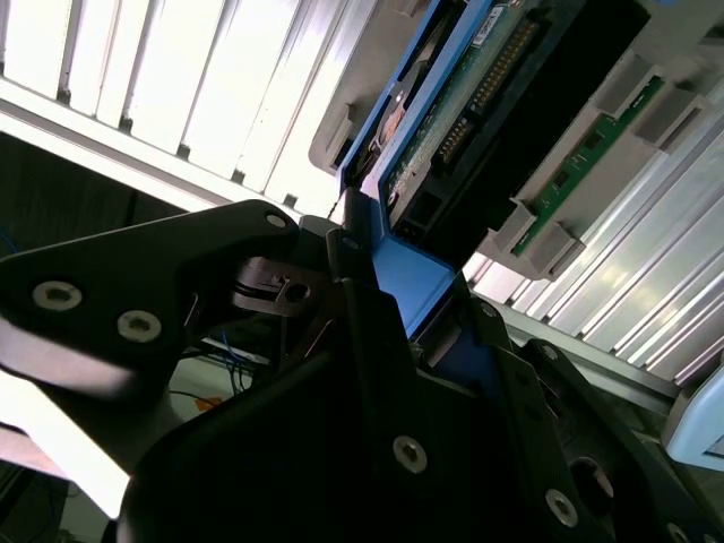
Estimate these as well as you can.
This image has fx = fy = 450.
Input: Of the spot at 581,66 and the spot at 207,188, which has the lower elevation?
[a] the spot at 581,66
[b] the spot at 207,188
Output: b
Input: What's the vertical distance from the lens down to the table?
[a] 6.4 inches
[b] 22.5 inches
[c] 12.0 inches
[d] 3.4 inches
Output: c
